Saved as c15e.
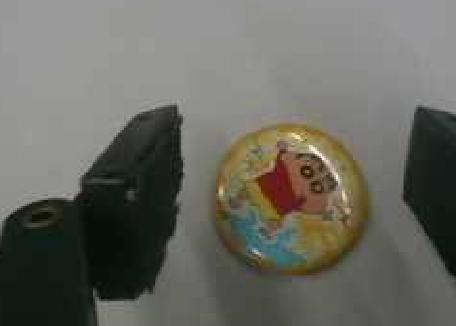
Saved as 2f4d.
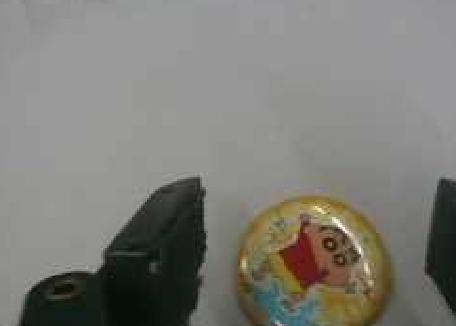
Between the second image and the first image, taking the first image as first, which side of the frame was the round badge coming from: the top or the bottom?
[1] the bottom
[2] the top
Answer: 2
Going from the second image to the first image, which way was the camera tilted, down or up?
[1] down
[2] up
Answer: 1
